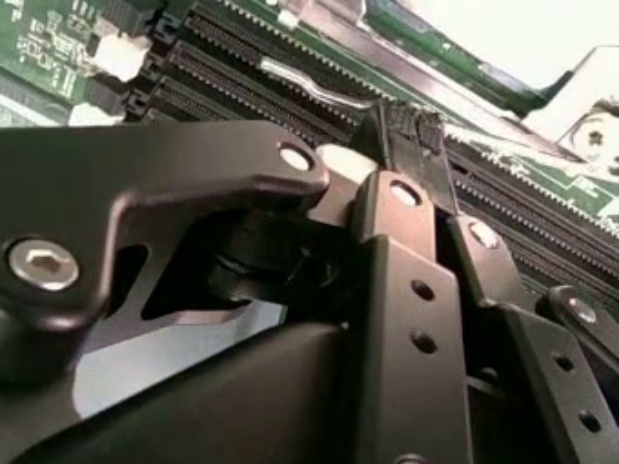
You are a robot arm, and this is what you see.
1. In terms of distance from the camera, by what margin does the spot at (255,153) exceed the spot at (19,352) in centimeters? Round it. Just the number.
4
2. Along the viewing direction, how far away is the spot at (111,17) in centimeters? Round it. Just the number.
14
3. the spot at (588,117) vs the spot at (523,375), which is further away
spot at (588,117)
4. Tell me how far into the scene the spot at (75,44) sits, measured from the camera. Report lengths in centimeters. Round it. Just the number.
17
5. What is the distance between the spot at (111,17) and the spot at (75,44), measured point to point in centimeters? Round it. Just the number.
3
6. How far away does the spot at (50,321) sit from the point where this was shot in centimeters? Round it. Just the number.
7
7. how far is the spot at (588,117) from the spot at (255,153) in real life
Report lengths in centimeters. Round it. Just the number.
8
